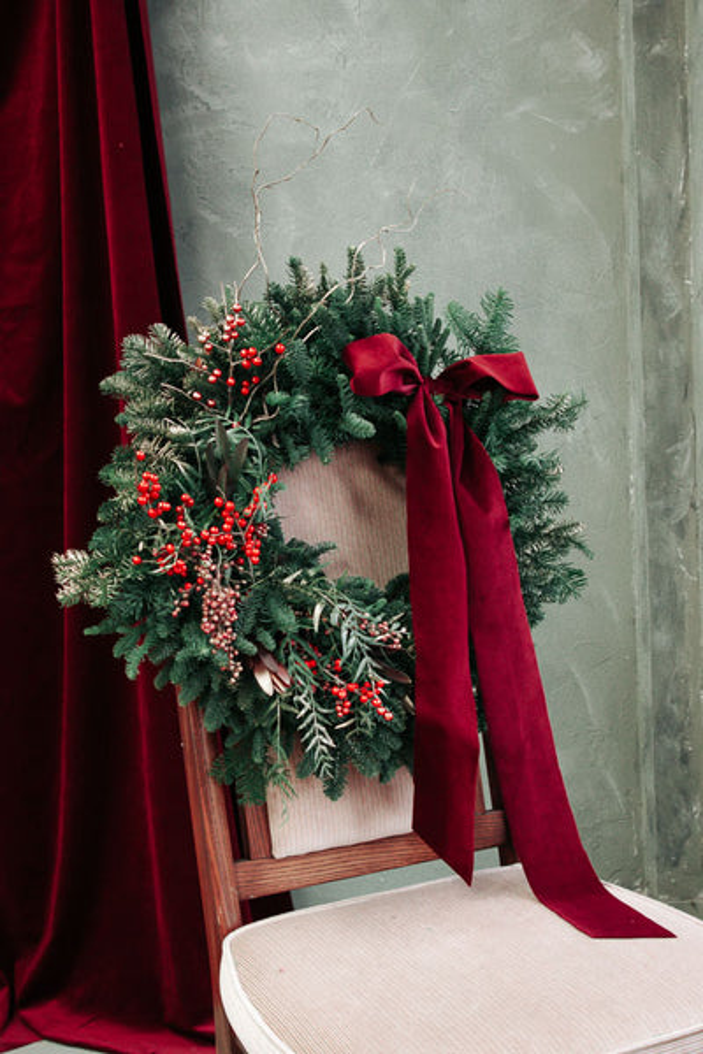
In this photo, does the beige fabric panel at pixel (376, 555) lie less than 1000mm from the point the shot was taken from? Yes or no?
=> No
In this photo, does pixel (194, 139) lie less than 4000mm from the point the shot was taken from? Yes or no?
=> Yes
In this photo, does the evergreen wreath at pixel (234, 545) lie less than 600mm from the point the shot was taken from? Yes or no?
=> No
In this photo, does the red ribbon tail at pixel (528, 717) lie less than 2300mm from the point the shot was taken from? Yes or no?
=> Yes
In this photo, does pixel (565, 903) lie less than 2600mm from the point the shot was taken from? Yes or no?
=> Yes
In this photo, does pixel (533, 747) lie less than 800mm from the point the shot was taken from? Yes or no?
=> No
